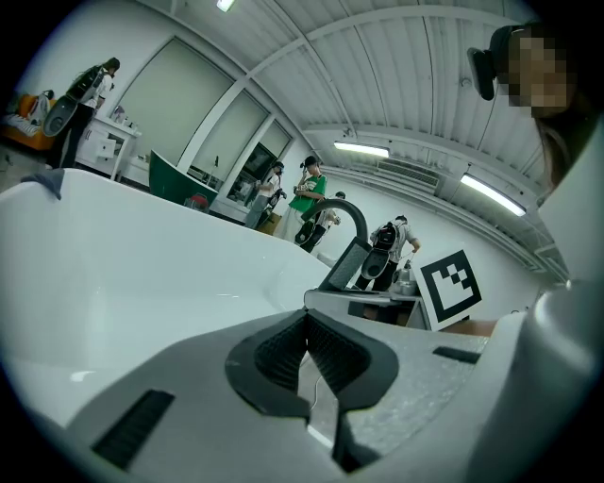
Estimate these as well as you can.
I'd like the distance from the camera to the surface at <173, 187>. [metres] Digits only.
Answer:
1.540
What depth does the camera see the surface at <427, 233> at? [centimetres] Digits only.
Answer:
255.5
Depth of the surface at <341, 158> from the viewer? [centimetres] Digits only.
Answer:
357.5
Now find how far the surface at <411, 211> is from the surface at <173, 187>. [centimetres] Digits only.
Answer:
454.9
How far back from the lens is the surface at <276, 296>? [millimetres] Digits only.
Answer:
1104
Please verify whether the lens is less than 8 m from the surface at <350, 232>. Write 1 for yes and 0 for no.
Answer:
1
